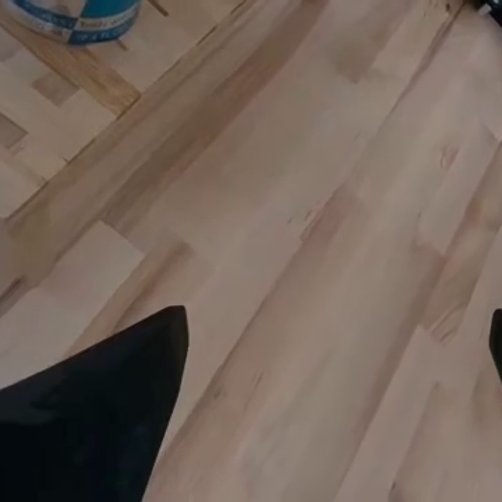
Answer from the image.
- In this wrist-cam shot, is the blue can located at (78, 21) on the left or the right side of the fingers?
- left
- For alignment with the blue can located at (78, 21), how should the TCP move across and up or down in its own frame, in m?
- 0.093 meters to the left; 0.079 meters up
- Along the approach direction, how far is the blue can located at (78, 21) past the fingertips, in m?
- 0.082 meters
